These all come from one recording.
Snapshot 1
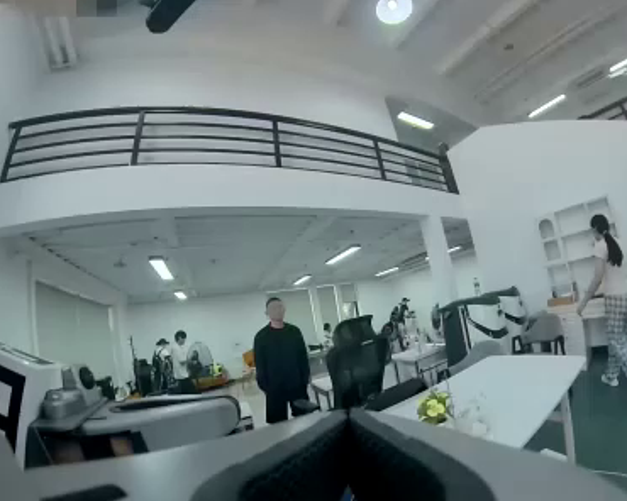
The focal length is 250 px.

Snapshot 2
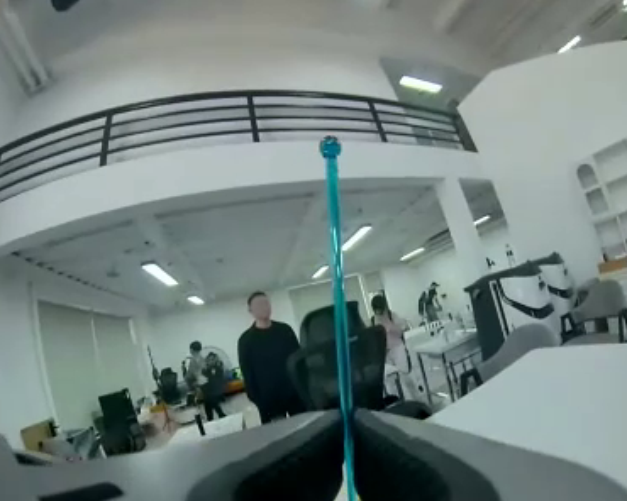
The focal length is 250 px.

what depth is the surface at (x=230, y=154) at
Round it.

7 feet

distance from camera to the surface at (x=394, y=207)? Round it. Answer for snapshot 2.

13 feet

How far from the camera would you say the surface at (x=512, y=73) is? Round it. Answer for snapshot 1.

14 feet

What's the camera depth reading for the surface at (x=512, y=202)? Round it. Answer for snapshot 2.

9 feet

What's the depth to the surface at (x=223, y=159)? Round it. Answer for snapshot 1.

9 feet

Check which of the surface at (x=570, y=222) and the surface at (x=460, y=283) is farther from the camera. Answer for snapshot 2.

the surface at (x=460, y=283)

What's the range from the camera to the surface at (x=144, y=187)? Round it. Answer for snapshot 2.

6 feet

